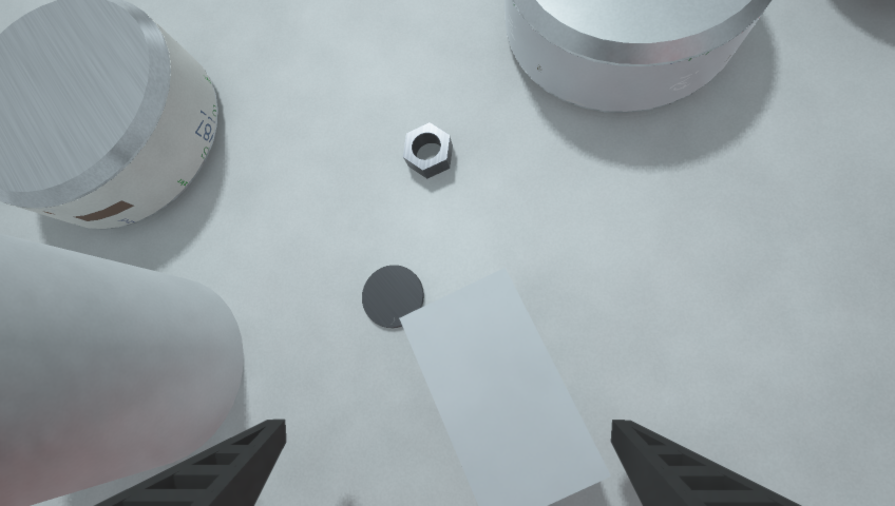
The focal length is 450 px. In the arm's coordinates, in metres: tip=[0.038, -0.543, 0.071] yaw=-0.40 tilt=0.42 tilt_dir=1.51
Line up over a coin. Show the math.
Coin: pixel (392, 295)
Spot straight below the gripper: (462, 416)
Offset right in the picture ≈ -0.024 m
Offset up in the picture ≈ 0.040 m
Picture right, in the arm's axes = (cos(yaw), sin(yaw)) = (cos(-0.40), sin(-0.40)) = (0.921, -0.389)
Picture up, in the arm's axes = (-sin(yaw), cos(yaw)) = (0.389, 0.921)
Move = offset right * picture right + offset up * picture up = -0.024 * (0.921, -0.389) + 0.040 * (0.389, 0.921) = (-0.007, 0.046) m
Target = tip + move = (0.038, -0.543) + (-0.007, 0.046) = (0.031, -0.497) m
Length of the move = sqrt((-0.007)^2 + 0.046^2) = 0.047 m
Already lined up (within 0.02 m)? 0.047 >= 0.02, so no
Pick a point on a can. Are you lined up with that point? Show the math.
Can: pixel (99, 114)
Spot straight below the gripper: (462, 416)
Offset right in the picture ≈ -0.120 m
Offset up in the picture ≈ 0.098 m
Picture right, in the arm's axes = (cos(yaw), sin(yaw)) = (cos(-0.40), sin(-0.40)) = (0.921, -0.389)
Picture up, in the arm's axes = (-sin(yaw), cos(yaw)) = (0.389, 0.921)
Move = offset right * picture right + offset up * picture up = -0.120 * (0.921, -0.389) + 0.098 * (0.389, 0.921) = (-0.072, 0.137) m
Target = tip + move = (0.038, -0.543) + (-0.072, 0.137) = (-0.034, -0.406) m
Length of the move = sqrt((-0.072)^2 + 0.137^2) = 0.155 m
Lined up (within 0.02 m)? 0.155 >= 0.02, so no
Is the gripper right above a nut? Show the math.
Nut: pixel (423, 139)
Spot straight below the gripper: (462, 416)
Offset right in the picture ≈ -0.014 m
Offset up in the picture ≈ 0.097 m
Picture right, in the arm's axes = (cos(yaw), sin(yaw)) = (cos(-0.40), sin(-0.40)) = (0.921, -0.389)
Picture up, in the arm's axes = (-sin(yaw), cos(yaw)) = (0.389, 0.921)
Move = offset right * picture right + offset up * picture up = -0.014 * (0.921, -0.389) + 0.097 * (0.389, 0.921) = (0.025, 0.095) m
Target = tip + move = (0.038, -0.543) + (0.025, 0.095) = (0.063, -0.448) m
Length of the move = sqrt(0.025^2 + 0.095^2) = 0.098 m
Lined up (within 0.02 m)? 0.098 >= 0.02, so no
